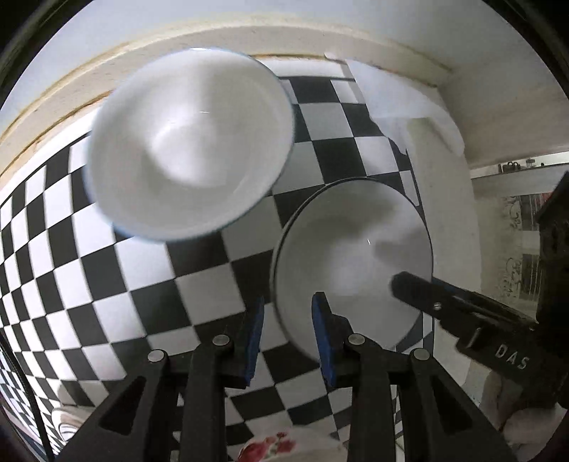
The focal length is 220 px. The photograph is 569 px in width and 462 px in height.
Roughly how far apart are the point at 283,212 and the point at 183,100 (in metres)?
0.112

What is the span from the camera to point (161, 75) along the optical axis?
86mm

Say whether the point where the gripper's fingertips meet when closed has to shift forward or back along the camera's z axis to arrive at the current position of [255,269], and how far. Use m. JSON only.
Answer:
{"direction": "forward", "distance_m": 0.026}

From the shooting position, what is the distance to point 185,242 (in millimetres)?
144

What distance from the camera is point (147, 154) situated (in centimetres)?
11.7

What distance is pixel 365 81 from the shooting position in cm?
16.2

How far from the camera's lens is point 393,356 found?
64 mm

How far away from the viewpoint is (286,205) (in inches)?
6.38

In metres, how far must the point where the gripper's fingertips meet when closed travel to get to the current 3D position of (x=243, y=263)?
0.043

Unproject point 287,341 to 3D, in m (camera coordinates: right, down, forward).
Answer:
(0.001, 0.081, 0.163)

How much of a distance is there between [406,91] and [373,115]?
8.3 centimetres

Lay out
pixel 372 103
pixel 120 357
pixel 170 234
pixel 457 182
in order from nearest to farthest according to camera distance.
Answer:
pixel 170 234 < pixel 120 357 < pixel 372 103 < pixel 457 182

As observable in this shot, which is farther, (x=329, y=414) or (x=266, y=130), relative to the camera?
(x=329, y=414)

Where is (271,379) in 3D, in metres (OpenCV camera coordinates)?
(-0.013, 0.118, 0.159)

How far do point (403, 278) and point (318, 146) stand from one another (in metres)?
0.122

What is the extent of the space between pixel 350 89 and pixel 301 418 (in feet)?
1.120

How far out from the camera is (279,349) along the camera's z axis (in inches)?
6.34

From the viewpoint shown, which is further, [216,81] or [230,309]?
[230,309]

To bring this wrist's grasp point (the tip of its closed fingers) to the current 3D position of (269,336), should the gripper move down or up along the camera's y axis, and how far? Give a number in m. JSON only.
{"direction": "down", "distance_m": 0.040}

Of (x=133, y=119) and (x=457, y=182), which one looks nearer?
(x=133, y=119)

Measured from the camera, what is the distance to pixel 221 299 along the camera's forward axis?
150 millimetres

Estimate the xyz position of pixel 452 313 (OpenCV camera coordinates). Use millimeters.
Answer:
(85, 37, 83)

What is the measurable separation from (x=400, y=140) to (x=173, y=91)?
0.216m

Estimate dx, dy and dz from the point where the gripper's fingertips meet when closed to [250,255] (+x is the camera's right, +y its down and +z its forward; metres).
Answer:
(-0.026, -0.025, 0.025)

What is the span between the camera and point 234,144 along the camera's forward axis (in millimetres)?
140

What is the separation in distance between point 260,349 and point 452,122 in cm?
40.2

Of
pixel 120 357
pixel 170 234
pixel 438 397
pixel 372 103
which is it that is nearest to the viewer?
pixel 438 397
